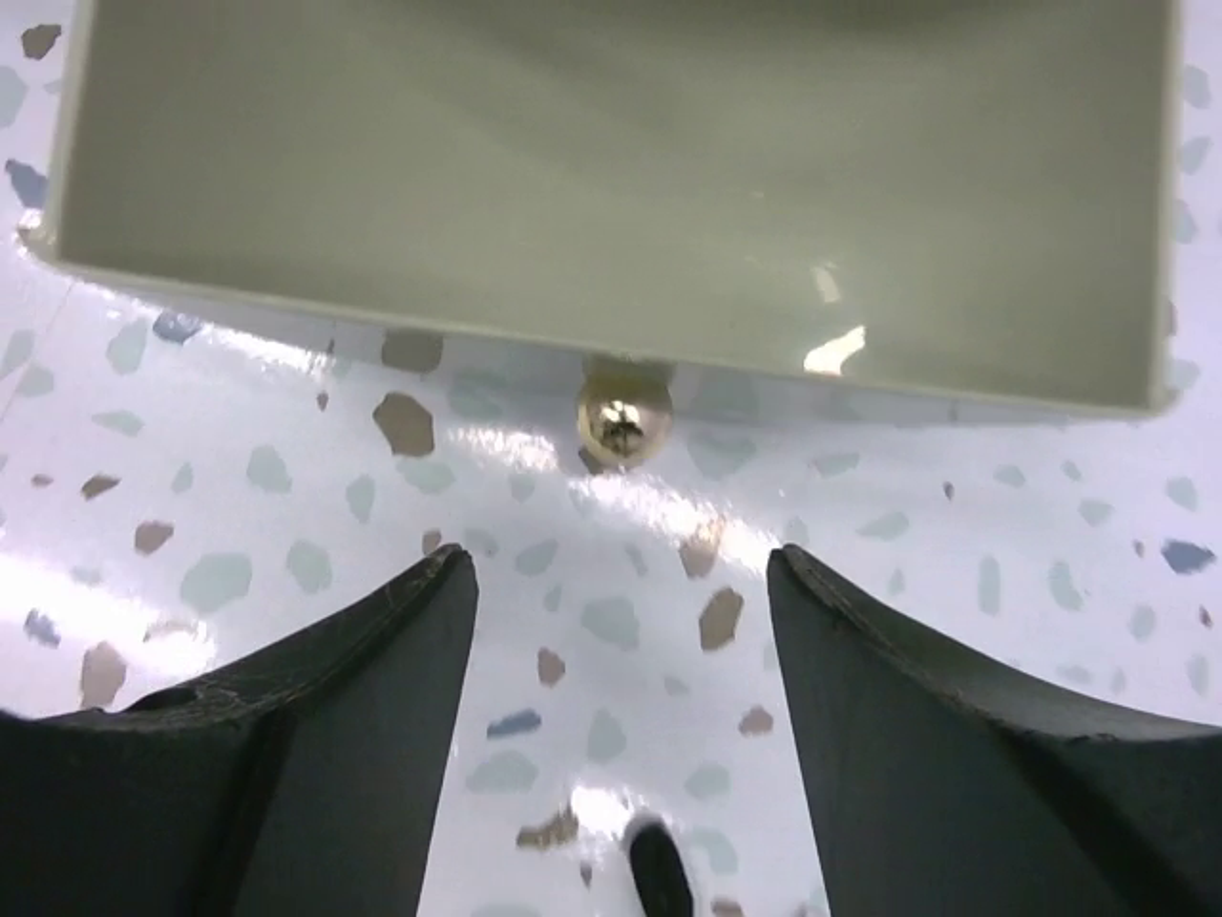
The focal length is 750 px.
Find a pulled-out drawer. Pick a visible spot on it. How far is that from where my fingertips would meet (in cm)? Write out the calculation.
Where the fingertips would meet: pixel (619, 560), depth: about 14.9 cm
Pulled-out drawer: pixel (611, 172), depth: about 23.5 cm
Forward = object depth - fingertip depth = 23.5 - 14.9 = 8.6 cm
Right of the fingertips: about -0.3 cm
Down from the fingertips: about -11.1 cm
Total distance = sqrt(forward^2 + right^2 + down^2) = sqrt(8.6^2 + (-0.3)^2 + (-11.1)^2) = 14.0 cm
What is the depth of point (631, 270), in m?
0.234
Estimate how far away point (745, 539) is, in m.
0.237
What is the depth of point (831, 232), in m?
0.232
